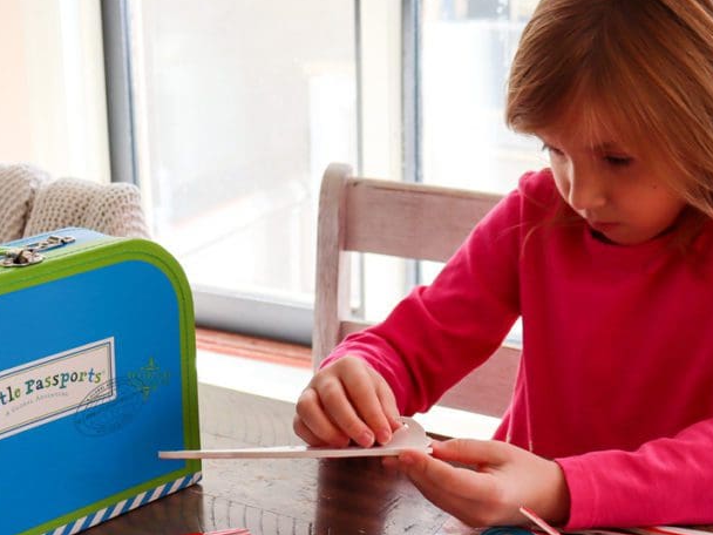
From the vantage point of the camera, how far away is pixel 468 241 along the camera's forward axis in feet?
4.02

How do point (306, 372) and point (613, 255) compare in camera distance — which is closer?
point (613, 255)

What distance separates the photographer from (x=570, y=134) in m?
0.98

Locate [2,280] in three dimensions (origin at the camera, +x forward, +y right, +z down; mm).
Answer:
(820, -235, 9)

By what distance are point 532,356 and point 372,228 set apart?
0.24m

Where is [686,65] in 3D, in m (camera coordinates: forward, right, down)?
(0.97, 0.26, -0.16)

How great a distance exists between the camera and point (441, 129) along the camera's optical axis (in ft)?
6.77

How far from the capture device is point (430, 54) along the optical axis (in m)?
2.03

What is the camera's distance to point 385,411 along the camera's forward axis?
3.12 ft

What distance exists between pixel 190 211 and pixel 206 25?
1.19 feet

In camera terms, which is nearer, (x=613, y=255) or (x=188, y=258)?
(x=613, y=255)

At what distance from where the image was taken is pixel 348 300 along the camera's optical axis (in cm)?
135

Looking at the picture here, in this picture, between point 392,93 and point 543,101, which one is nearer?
point 543,101

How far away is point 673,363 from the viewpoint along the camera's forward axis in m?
1.10

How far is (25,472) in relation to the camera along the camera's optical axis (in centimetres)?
86

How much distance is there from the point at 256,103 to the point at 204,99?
0.13 m

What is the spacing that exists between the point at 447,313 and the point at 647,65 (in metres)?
0.35

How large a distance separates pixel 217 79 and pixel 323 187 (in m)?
1.01

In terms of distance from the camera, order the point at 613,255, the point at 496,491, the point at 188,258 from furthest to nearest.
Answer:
the point at 188,258 > the point at 613,255 > the point at 496,491

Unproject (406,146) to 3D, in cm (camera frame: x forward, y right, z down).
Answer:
(207, 8, -20)

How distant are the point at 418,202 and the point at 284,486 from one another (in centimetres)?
43

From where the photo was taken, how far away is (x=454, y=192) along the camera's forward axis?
50.3 inches

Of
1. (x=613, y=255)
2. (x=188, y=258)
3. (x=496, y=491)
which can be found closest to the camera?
(x=496, y=491)
